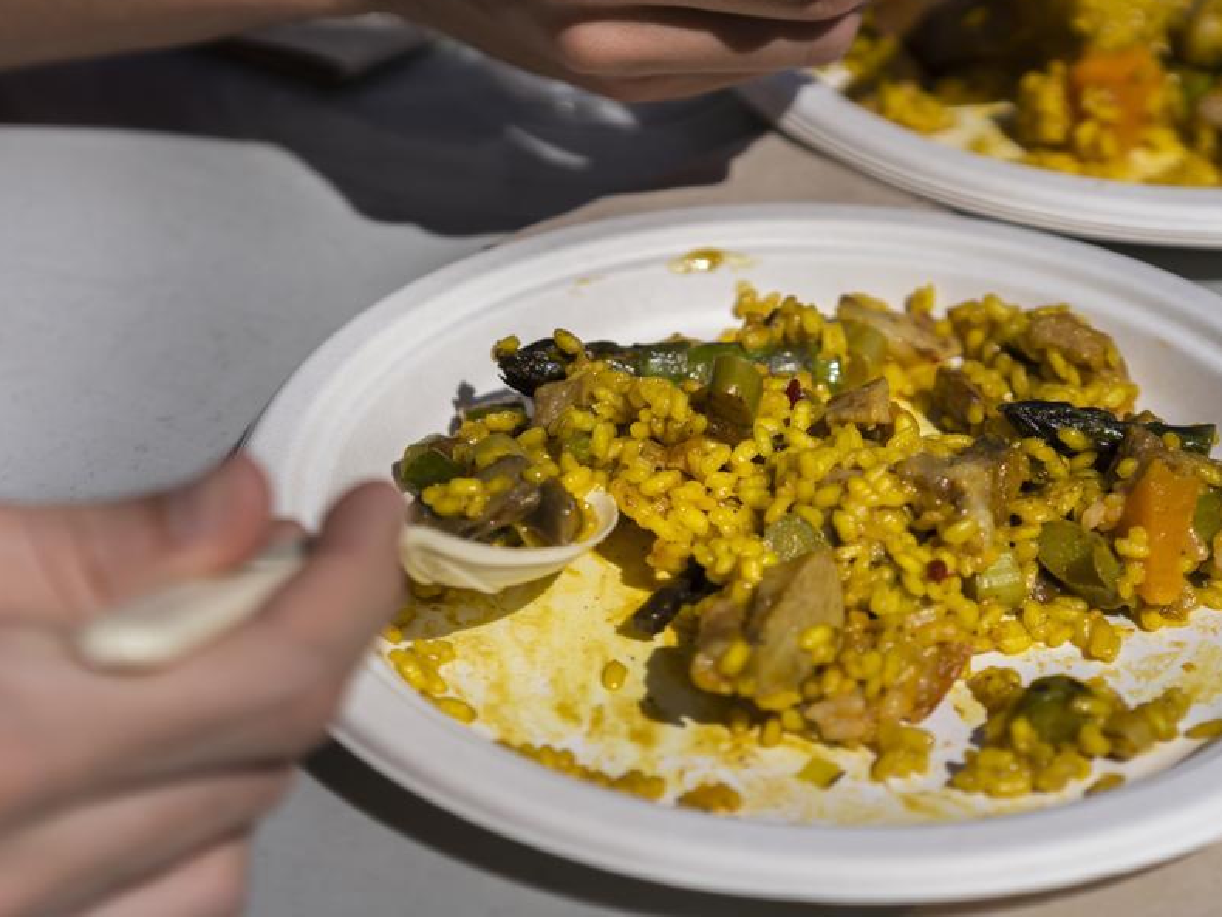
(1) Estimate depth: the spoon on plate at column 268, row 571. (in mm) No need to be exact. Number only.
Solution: 448
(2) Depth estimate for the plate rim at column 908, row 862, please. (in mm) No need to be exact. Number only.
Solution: 511
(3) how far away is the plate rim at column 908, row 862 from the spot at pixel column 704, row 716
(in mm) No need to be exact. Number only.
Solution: 93
